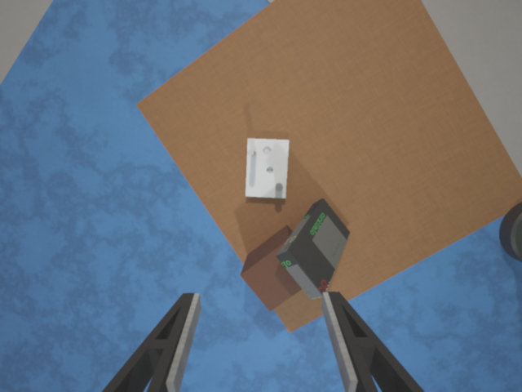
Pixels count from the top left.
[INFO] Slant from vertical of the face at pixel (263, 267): 90 deg
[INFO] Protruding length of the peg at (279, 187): 2 cm
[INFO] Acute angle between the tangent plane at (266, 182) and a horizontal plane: 0 deg
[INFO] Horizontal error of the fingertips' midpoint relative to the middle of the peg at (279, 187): 3 cm
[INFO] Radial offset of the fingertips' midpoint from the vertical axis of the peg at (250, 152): 8 cm
